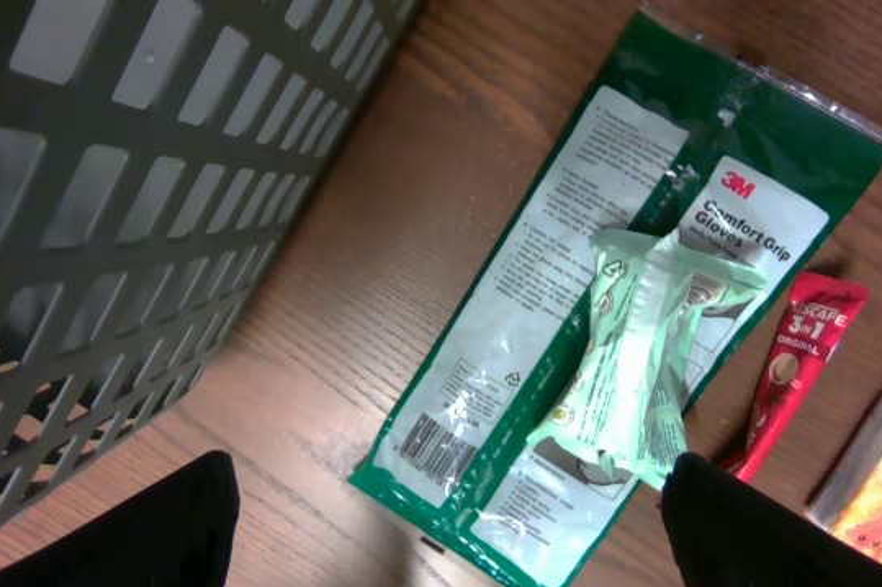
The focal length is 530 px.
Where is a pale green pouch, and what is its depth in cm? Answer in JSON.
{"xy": [614, 424], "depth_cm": 24.6}
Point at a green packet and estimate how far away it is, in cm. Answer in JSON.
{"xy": [706, 149], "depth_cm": 26.1}
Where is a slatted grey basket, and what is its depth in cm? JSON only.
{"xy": [135, 120], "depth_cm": 11.5}
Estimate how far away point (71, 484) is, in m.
0.348
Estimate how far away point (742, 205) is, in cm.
26.0
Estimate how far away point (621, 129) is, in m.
0.267
